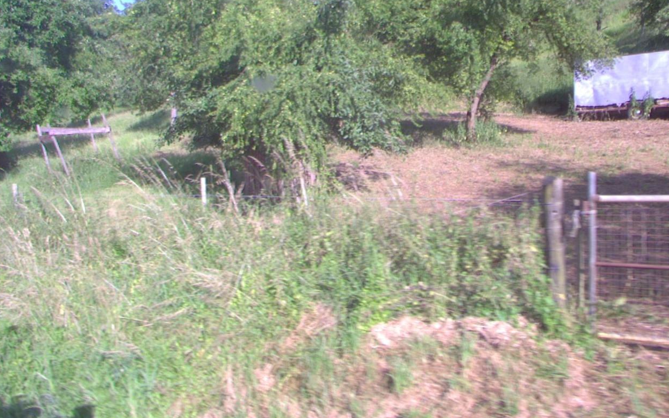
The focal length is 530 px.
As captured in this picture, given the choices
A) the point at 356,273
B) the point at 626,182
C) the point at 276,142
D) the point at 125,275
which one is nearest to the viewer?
the point at 356,273

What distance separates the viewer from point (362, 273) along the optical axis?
17.2ft

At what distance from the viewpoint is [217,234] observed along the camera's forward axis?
6.42 m

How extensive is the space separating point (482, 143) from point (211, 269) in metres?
12.5

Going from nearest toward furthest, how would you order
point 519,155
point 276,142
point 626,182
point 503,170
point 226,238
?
point 226,238
point 276,142
point 626,182
point 503,170
point 519,155

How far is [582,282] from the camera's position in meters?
5.80

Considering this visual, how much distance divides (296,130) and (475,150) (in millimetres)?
8983

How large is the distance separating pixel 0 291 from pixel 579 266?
6.89 meters

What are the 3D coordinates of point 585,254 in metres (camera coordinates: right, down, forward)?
(3.32, 0.59, 6.71)

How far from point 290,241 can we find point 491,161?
34.2 ft

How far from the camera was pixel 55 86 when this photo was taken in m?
21.3

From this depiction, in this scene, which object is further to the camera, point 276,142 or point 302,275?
point 276,142

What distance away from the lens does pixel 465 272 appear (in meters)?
4.78

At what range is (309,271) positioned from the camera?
5167 mm

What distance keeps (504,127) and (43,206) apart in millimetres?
16274

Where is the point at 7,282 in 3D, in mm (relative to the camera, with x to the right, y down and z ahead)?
(-4166, 898, 7336)

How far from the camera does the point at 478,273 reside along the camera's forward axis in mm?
4697

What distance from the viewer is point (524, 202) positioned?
33.8 feet

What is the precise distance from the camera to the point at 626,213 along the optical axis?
8845mm

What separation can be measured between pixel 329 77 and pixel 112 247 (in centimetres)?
434

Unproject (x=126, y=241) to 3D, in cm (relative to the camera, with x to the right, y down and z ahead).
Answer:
(-253, 38, 683)

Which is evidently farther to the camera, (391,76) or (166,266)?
(391,76)

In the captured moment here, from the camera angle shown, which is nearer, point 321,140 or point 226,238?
point 226,238
